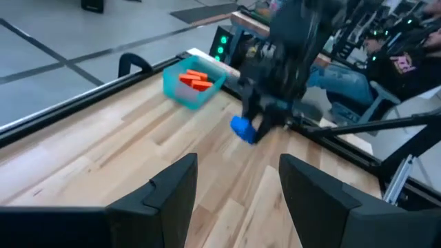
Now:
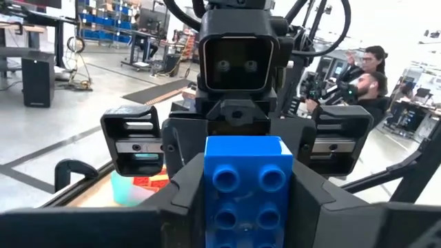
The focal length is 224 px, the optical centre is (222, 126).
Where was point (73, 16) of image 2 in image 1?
out of view
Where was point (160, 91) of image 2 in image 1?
[207, 12]
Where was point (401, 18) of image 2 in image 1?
out of view
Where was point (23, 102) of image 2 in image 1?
[80, 5]
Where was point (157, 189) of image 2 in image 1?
[198, 89]
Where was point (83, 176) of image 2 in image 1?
[141, 69]
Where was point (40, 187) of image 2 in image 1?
[97, 84]
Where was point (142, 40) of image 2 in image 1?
out of view
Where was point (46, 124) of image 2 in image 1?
[101, 29]
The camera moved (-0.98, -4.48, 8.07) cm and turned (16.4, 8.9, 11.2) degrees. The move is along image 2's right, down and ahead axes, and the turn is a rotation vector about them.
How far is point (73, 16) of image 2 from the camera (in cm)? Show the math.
Match in image 1: out of view, so can't triangulate
Depth ≈ 392.4 cm
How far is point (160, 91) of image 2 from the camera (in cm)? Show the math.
Match in image 1: (207, 12)
Lens distortion: small
With the camera's turn undone = (207, 12) rotated by (-16.4, -8.9, -11.2) degrees = (160, 90)
Shift in y = 90 - 91 = -1 px, too small to triangulate
Depth ≈ 474.5 cm
